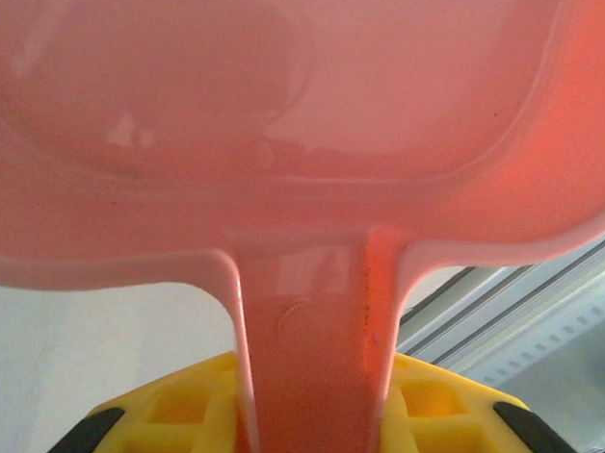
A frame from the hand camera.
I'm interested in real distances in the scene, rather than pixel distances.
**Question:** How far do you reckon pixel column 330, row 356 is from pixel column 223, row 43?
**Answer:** 6.5 centimeters.

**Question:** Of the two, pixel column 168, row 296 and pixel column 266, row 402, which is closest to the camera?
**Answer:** Pixel column 266, row 402.

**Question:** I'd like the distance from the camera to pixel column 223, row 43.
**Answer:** 7.8 centimeters.

